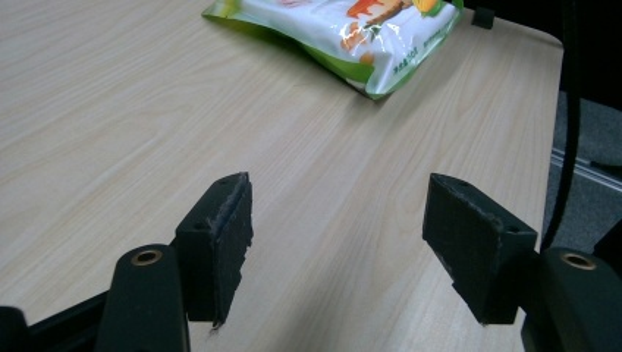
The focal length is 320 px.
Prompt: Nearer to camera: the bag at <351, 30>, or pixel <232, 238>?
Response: Pixel <232, 238>.

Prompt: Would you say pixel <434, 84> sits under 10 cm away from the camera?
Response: No.

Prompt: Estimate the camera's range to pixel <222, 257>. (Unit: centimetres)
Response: 7.2 cm.

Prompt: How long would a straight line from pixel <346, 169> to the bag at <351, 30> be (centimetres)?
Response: 10.4 cm.

